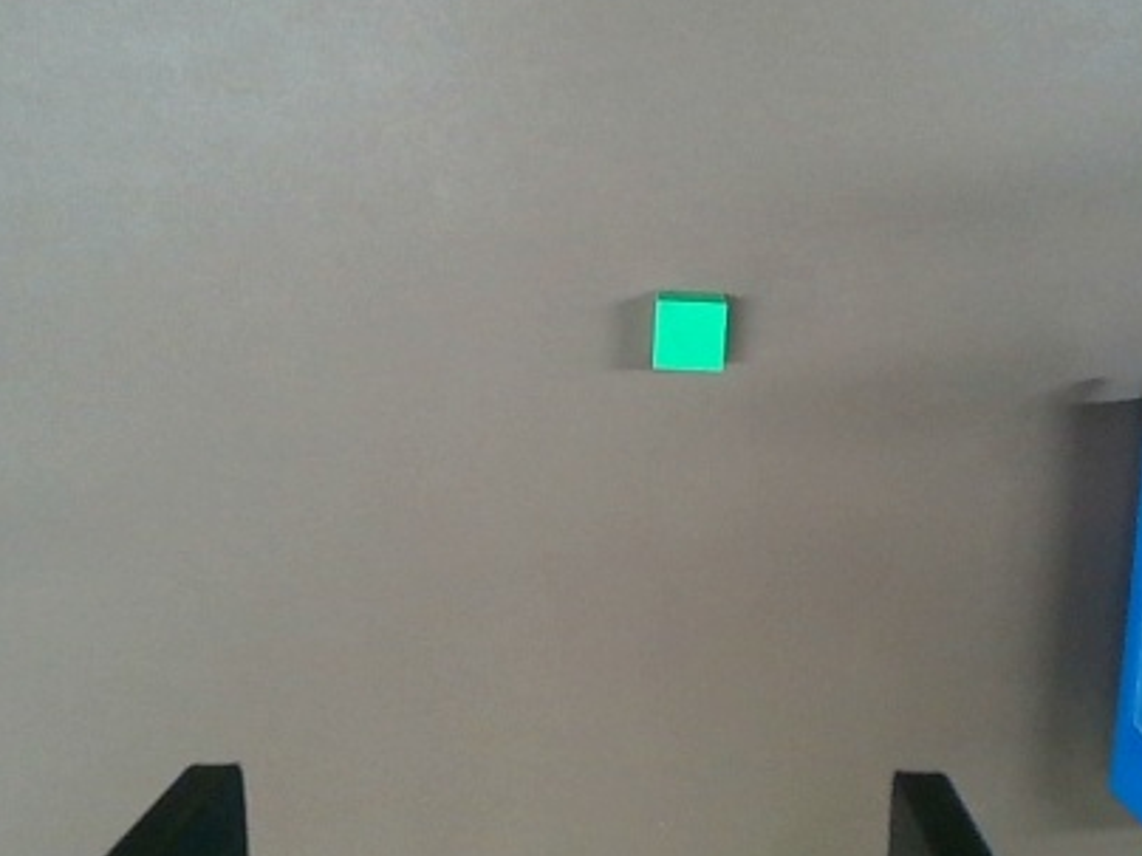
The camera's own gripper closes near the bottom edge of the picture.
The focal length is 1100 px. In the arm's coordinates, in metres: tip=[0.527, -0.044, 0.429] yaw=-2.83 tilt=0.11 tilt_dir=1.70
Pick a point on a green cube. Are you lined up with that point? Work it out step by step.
Green cube: at (691, 329)
Going straight down, the gripper lands at: (635, 386)
Offset right in the image ≈ 0.029 m
Offset up in the image ≈ 0.032 m
Image right, in the arm's axes = (cos(yaw), sin(yaw)) = (cos(-2.83), sin(-2.83)) = (-0.952, -0.307)
Image up, in the arm's axes = (-sin(yaw), cos(yaw)) = (0.307, -0.952)
Move = offset right × image right + offset up × image up = 0.029 × (-0.952, -0.307) + 0.032 × (0.307, -0.952) = (-0.018, -0.039) m
Goal = tip + move = (0.527, -0.044) + (-0.018, -0.039) = (0.509, -0.083) m
Length of the move = √((-0.018)² + (-0.039)²) = 0.043 m
Lined up (within 0.02 m)? 0.043 ≥ 0.02, so no
